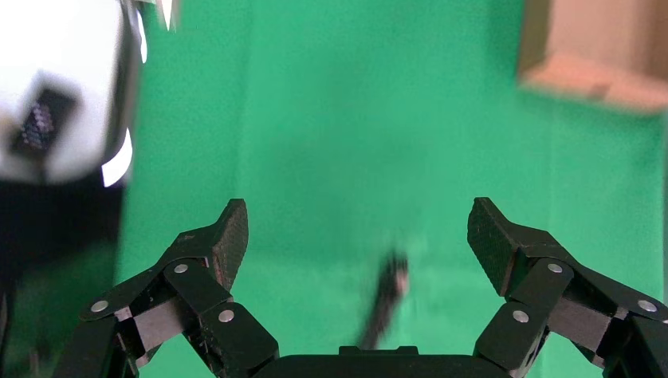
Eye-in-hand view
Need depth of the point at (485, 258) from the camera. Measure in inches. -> 5.3
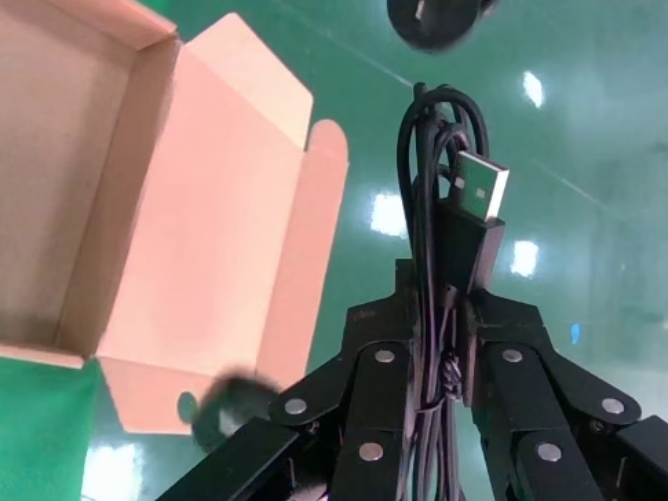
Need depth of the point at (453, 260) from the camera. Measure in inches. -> 5.5
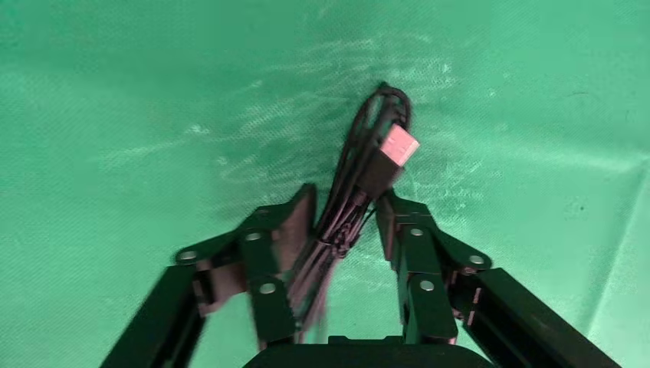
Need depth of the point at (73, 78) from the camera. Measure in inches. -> 5.2
